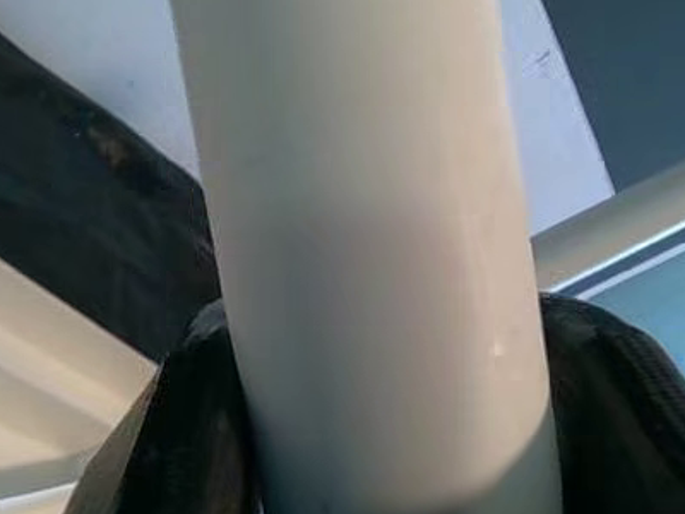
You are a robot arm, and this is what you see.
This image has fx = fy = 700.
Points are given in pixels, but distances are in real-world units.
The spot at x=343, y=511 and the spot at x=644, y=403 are 30 millimetres apart.
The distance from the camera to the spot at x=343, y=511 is 65 millimetres.
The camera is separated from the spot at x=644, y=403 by 63 millimetres.
